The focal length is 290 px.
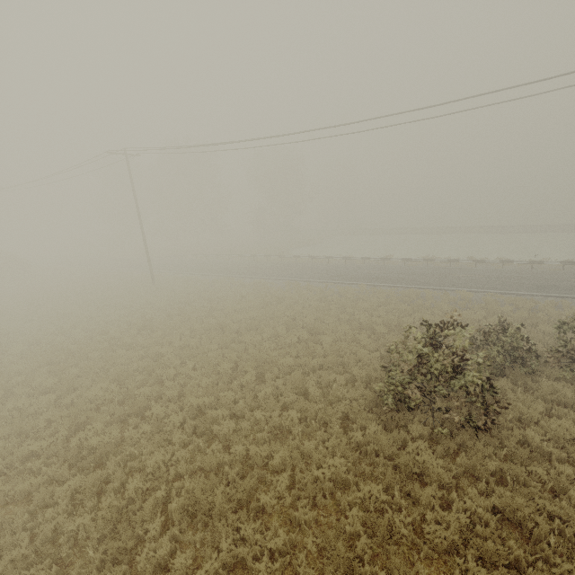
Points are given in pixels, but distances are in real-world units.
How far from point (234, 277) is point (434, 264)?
65.4ft

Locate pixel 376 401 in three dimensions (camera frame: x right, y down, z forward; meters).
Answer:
(3.11, 3.95, 10.00)

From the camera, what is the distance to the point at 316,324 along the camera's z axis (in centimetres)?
1572

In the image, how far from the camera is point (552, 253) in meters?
33.0

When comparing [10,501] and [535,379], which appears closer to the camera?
[10,501]

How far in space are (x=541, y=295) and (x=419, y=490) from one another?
18021 millimetres

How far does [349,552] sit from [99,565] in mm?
5048

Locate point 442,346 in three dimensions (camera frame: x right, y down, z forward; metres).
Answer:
(4.24, 1.61, 7.87)

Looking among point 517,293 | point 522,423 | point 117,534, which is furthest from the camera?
point 517,293

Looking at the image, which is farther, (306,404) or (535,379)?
(535,379)

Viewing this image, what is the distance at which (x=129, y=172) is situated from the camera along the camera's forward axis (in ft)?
82.5

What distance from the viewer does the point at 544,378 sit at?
1012 cm

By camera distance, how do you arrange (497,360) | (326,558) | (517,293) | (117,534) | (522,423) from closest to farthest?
1. (326,558)
2. (117,534)
3. (522,423)
4. (497,360)
5. (517,293)

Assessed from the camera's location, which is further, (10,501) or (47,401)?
(47,401)

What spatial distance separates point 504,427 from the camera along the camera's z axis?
8.53 m

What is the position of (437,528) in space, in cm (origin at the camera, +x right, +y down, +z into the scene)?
(301, 485, 579)

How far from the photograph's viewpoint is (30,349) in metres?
15.9

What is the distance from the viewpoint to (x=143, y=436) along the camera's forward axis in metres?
9.00
